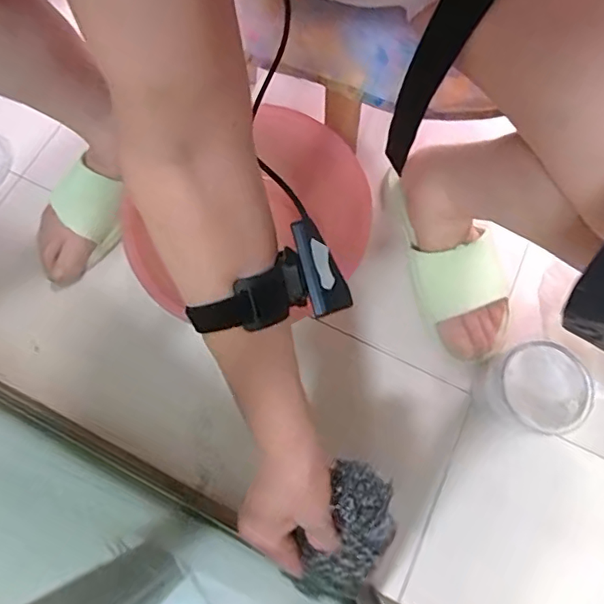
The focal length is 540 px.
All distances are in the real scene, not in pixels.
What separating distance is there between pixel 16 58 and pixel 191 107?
0.266 meters

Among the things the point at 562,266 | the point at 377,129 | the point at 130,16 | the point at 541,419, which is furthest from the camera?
the point at 377,129

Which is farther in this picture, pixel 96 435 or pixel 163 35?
pixel 96 435

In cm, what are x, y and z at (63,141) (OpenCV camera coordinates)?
(-31.2, -21.1, 69.4)

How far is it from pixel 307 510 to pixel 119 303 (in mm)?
354

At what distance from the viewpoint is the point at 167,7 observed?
0.220 metres

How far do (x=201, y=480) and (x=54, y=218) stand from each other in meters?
0.330

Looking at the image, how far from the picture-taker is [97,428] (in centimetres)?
60.6

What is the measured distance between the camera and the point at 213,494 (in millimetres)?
579

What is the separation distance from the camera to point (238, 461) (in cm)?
59.5

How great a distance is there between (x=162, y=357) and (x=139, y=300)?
0.073 metres

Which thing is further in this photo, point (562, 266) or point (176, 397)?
point (176, 397)

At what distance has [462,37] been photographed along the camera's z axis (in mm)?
352

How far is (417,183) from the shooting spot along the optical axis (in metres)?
0.582

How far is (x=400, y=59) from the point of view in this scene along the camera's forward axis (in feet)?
1.555

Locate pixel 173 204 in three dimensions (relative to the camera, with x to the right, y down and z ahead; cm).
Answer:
(-7.7, -5.9, 32.1)

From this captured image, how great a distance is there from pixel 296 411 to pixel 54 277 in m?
0.374

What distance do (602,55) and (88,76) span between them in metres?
0.441

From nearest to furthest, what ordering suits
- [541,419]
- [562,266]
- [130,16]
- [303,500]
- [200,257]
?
1. [130,16]
2. [200,257]
3. [303,500]
4. [562,266]
5. [541,419]

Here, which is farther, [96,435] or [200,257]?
[96,435]

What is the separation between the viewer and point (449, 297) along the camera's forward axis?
58.2 cm

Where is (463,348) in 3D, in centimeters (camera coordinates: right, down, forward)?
(17.1, 4.7, 58.4)

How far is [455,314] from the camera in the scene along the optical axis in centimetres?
58.0
